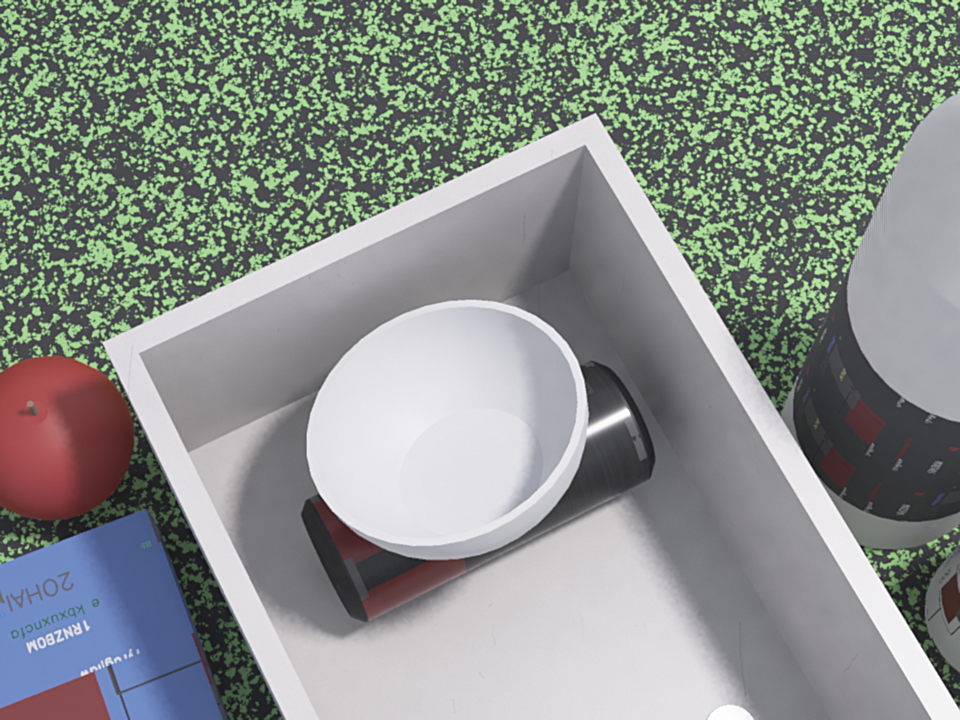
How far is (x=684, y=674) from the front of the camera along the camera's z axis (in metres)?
0.772

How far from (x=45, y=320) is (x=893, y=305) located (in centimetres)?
37.8

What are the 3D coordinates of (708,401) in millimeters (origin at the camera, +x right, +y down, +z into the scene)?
(85, 15, 726)

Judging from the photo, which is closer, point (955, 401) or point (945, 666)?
point (955, 401)

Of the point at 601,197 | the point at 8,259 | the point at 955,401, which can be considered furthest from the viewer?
the point at 8,259

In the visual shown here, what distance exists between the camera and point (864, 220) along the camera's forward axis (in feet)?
2.778

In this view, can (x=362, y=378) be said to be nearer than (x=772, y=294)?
Yes

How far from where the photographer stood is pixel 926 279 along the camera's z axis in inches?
22.98

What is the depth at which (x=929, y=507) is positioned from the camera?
738mm

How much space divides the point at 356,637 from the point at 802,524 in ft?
0.632

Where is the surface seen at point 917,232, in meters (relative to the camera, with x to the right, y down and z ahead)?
(0.131, -0.038, 0.583)

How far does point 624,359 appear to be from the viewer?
813mm

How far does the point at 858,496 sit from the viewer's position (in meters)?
0.747

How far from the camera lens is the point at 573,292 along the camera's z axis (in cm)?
83.0

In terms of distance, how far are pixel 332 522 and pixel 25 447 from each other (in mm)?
121

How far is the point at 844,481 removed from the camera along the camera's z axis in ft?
2.442

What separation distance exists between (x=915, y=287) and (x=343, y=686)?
0.297 metres

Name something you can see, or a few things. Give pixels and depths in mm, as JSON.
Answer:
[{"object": "bowl", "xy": [449, 429], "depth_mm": 749}]
